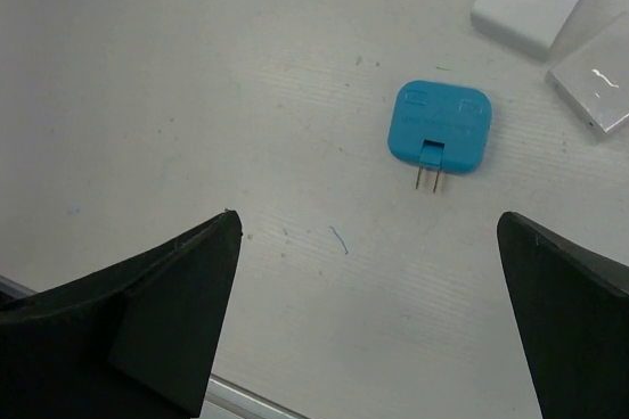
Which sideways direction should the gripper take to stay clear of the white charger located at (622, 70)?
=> Left.
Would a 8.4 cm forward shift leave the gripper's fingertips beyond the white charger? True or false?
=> False.
